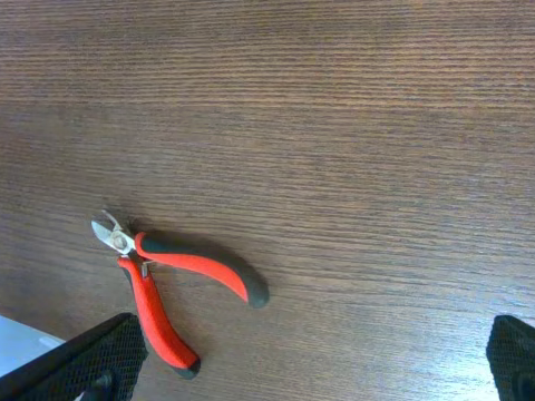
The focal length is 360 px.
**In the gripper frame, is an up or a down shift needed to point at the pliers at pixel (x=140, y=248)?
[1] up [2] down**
2

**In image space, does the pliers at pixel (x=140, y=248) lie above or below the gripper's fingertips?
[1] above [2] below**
1

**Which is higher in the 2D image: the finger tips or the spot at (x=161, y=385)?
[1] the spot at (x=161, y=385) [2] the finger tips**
2

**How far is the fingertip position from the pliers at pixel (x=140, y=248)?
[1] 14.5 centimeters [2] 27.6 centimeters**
1

